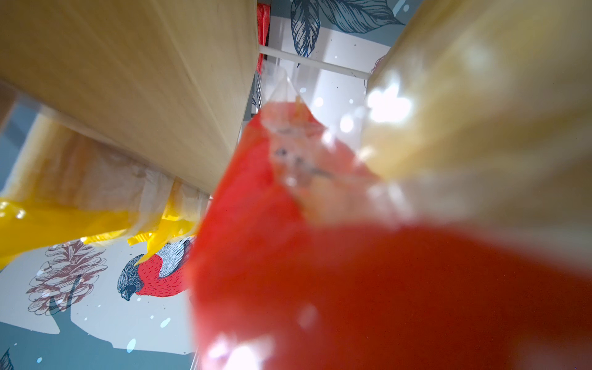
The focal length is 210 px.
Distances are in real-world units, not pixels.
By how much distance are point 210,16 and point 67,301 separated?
0.781 m

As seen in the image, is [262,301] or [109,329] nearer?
[262,301]

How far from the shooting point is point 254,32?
0.786ft

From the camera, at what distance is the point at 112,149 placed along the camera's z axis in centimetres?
9.1

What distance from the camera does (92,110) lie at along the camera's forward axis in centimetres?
6.9

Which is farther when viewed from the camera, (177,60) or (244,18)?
(244,18)

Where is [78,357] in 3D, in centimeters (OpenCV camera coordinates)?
(-50.3, 38.2, 48.1)

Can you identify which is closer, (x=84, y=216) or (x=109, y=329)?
(x=84, y=216)

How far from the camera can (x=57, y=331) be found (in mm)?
501

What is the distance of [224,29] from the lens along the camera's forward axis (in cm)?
15.3

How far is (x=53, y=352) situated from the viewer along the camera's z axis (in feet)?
1.569

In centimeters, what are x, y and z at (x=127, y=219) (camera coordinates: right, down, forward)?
(-8.9, 1.9, 11.0)

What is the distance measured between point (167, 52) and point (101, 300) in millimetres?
735

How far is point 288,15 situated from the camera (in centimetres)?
43.1

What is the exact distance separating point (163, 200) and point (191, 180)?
0.95 inches

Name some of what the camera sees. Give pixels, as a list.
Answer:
- pack [352,272]

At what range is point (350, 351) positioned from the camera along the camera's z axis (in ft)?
0.208

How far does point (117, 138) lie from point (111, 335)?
2.261 ft
